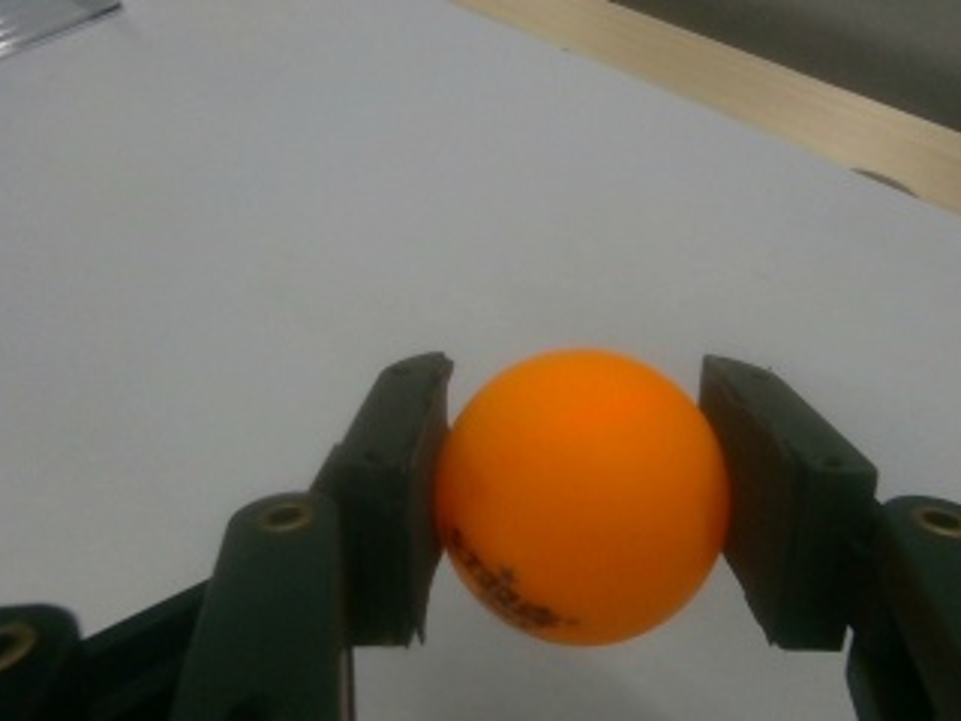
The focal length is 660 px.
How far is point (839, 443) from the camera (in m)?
0.07
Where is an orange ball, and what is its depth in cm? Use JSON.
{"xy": [581, 485], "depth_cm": 7.1}
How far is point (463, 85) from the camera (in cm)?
28.9
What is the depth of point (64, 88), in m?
0.28
